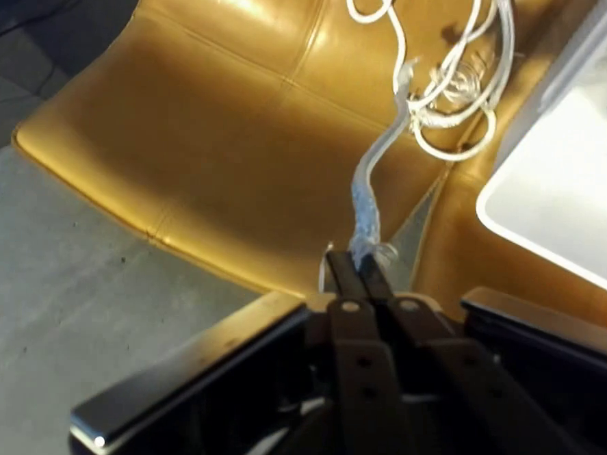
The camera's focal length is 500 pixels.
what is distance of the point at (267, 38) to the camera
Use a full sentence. In camera coordinates, the point at (267, 38) has a depth of 598 mm.
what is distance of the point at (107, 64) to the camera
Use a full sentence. In camera coordinates, the point at (107, 64) has a depth of 560 mm.
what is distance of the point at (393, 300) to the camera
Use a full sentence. In camera coordinates, the point at (393, 300) has a depth of 136 mm.
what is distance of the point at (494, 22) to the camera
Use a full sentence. In camera coordinates, the point at (494, 22) has a depth of 501 mm.
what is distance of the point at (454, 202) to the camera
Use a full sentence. In camera coordinates, the point at (454, 202) has a depth of 556 mm.
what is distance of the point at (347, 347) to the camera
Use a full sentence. In camera coordinates, the point at (347, 347) has a depth of 102 mm.
